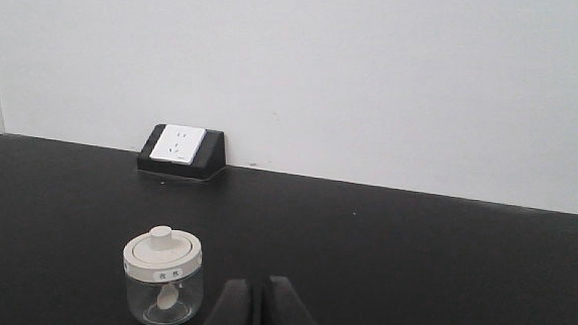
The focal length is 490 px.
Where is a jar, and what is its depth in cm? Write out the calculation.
Position in the image: (162, 257)
Edge pixels: (126, 278), (202, 274)
Apparent size = sqrt((202 - 126)**2 + (278 - 274)**2) = 76 px
True size ~ 7.6 cm
Depth = focal length * true size / apparent size = 490 * 7.6 / 76 = 49.0 cm
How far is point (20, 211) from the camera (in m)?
0.782
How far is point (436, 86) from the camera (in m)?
0.781
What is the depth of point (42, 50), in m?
1.040
